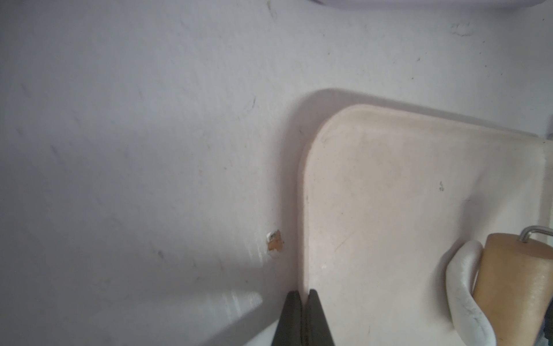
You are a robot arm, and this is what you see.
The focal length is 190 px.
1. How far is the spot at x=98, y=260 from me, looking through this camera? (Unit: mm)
Approx. 65 mm.
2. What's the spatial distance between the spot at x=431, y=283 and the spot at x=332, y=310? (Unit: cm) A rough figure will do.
Approx. 10 cm.
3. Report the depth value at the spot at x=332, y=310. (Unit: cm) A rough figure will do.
Approx. 11 cm.
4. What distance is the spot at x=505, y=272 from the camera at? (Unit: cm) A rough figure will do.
Approx. 15 cm.
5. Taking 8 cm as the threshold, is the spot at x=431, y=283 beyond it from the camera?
Yes.
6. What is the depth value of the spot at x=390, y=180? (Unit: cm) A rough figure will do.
Approx. 12 cm.
